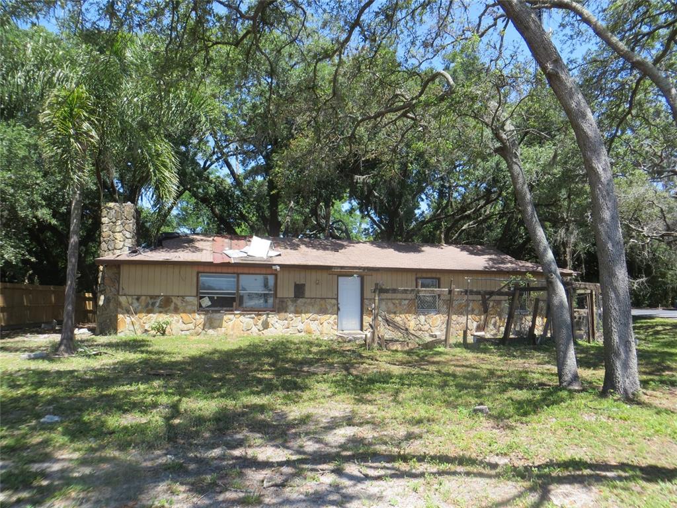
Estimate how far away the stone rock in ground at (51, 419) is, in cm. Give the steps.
Edges: (40, 419), (60, 419)
Real size ≈ 22.9 cm
Size in the image = 60 - 40 = 20 px
Focal length ≈ 480 px
Depth = focal length * real size / size in the image = 480 * 22.9 / 20 = 549.6 cm
